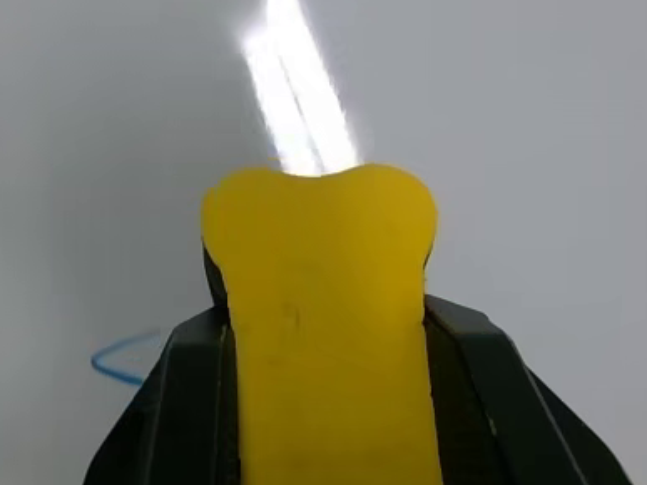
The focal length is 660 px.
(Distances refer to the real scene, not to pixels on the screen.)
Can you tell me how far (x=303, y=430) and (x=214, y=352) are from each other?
0.046 ft

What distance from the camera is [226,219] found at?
0.304 feet

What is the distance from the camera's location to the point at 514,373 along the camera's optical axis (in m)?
0.075

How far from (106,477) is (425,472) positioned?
3.6 cm

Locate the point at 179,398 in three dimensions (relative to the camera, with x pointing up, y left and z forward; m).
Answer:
(-0.017, 0.015, 0.069)

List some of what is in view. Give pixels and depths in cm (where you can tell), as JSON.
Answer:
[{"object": "yellow eraser", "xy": [326, 370], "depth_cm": 8.2}, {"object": "blue drawing", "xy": [126, 355]}]

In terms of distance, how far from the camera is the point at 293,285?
0.088 metres

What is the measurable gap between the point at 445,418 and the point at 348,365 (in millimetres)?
13

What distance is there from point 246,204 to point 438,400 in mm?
37

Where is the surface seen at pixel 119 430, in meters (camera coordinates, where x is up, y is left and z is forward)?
(-0.020, 0.021, 0.066)

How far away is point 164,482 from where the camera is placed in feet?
0.194

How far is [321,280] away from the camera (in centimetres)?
8.9

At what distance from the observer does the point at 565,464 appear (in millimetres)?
65

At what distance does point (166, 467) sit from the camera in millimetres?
60

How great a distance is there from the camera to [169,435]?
2.50 inches
